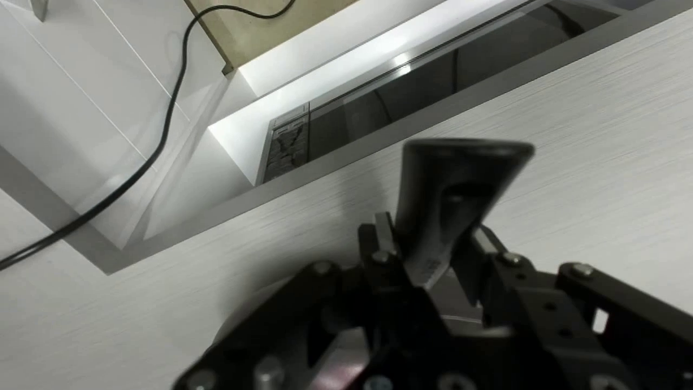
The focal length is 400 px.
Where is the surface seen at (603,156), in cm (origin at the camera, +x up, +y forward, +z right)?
(3.5, 36.5, 23.7)

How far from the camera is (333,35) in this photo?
3.523 ft

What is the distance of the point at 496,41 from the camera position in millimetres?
565

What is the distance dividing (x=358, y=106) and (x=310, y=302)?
54.2 cm

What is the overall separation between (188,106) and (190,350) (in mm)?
518

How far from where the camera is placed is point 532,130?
1.141 feet

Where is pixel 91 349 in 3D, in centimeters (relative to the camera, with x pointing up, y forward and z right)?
(-19.0, 48.8, -31.2)

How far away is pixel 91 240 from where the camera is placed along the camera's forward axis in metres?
0.422

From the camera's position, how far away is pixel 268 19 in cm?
113.9

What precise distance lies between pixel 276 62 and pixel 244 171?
414mm

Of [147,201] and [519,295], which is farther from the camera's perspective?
[147,201]

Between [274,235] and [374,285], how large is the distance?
30.1cm

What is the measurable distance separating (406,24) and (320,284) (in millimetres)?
674

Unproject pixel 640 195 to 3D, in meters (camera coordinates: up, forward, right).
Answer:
(0.000, 0.390, 0.290)

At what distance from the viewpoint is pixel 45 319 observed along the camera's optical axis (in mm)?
456

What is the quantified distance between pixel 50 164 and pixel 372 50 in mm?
517

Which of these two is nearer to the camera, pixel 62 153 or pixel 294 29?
pixel 62 153

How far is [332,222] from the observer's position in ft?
1.298

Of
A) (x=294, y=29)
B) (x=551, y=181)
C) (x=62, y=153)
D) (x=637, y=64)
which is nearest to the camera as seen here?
(x=637, y=64)

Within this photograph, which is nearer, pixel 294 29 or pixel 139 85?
pixel 139 85

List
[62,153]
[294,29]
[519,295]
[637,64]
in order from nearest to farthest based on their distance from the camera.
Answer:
[519,295]
[637,64]
[62,153]
[294,29]

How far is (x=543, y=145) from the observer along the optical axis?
0.357 m

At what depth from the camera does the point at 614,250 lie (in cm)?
42.9
